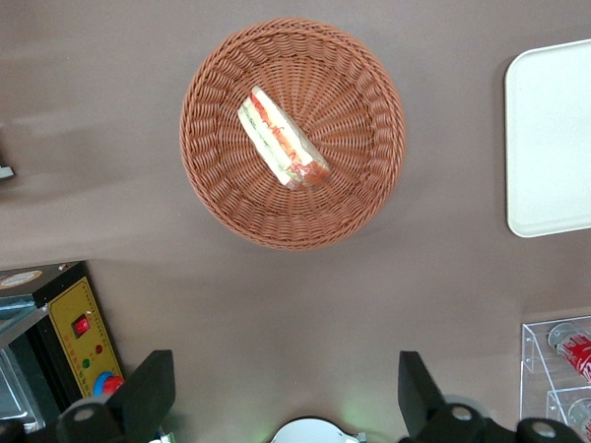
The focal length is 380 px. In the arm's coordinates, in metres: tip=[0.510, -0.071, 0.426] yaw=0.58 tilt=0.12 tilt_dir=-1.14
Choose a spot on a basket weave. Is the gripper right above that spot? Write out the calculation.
Basket weave: pixel (320, 76)
Spot straight below the gripper: (312, 189)
Error right in the picture ≈ 0.011 m
Error up in the picture ≈ 0.154 m
Picture right, in the arm's axes = (cos(yaw), sin(yaw)) = (cos(0.58), sin(0.58)) = (0.836, 0.548)
Picture up, in the arm's axes = (-sin(yaw), cos(yaw)) = (-0.548, 0.836)
Move = error right × picture right + error up × picture up = 0.011 × (0.836, 0.548) + 0.154 × (-0.548, 0.836) = (-0.075, 0.135) m
New position = tip + move = (0.510, -0.071) + (-0.075, 0.135) = (0.435, 0.064) m
Distance to move = √((-0.075)² + 0.135²) = 0.154 m
Lined up (within 0.02 m)? 0.154 ≥ 0.02, so no
